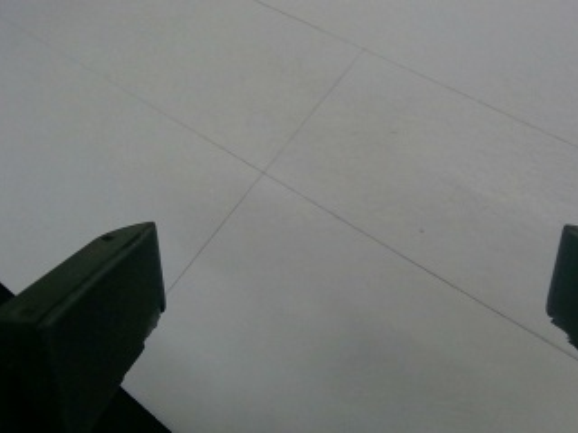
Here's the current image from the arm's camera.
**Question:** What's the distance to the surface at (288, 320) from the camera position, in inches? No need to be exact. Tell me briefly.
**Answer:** In camera coordinates, the surface at (288, 320) has a depth of 7 inches.

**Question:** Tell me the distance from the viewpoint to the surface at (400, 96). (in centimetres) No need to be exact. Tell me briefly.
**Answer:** The surface at (400, 96) has a depth from the camera of 20 centimetres.

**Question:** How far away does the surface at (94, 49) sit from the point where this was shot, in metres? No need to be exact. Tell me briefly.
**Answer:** In camera coordinates, the surface at (94, 49) has a depth of 0.24 metres.

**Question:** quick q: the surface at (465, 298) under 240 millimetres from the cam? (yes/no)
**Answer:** yes

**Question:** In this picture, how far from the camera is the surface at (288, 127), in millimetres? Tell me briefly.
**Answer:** The distance between the lens and the surface at (288, 127) is 202 millimetres.

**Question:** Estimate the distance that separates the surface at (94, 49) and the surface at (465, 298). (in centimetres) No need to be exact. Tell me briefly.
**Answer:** Between the surface at (94, 49) and the surface at (465, 298), the distance is 24 centimetres.

